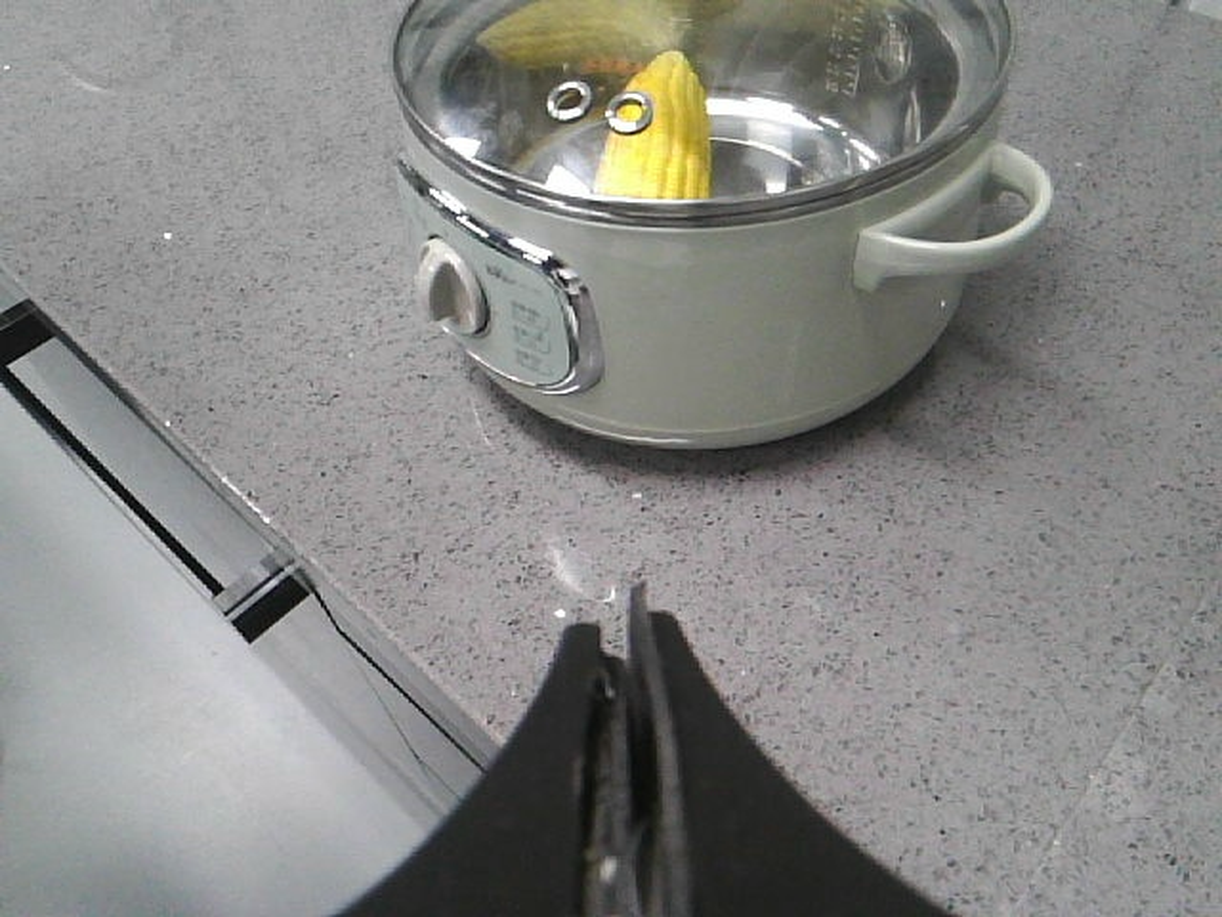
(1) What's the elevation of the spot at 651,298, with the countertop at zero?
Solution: 0.11m
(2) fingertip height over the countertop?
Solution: 0.21m
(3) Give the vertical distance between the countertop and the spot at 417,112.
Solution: 0.14m
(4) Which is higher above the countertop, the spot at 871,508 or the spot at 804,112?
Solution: the spot at 804,112
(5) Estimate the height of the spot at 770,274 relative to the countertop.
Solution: 0.11m
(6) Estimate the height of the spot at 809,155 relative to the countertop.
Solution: 0.06m
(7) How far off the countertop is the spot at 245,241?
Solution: 0.00m
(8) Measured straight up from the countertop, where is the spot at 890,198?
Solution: 0.13m
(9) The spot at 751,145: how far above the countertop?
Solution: 0.05m
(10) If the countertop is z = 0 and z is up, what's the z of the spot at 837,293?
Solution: 0.10m
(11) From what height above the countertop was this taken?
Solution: 0.32m
